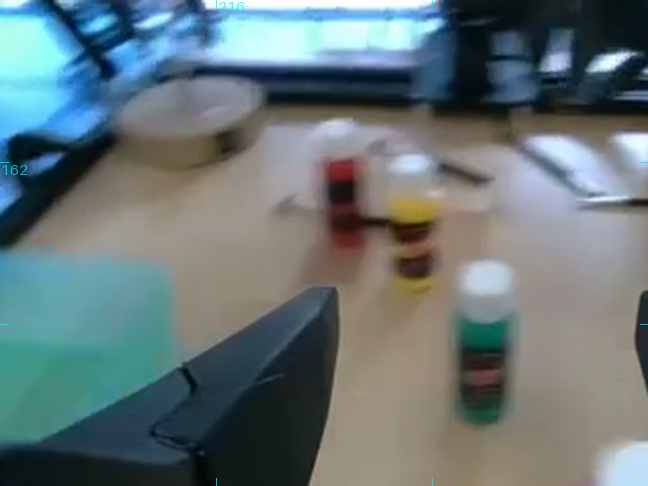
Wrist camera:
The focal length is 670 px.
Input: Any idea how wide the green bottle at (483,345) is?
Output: Close to 3.1 cm.
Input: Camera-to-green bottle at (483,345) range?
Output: Roughly 35.4 cm.
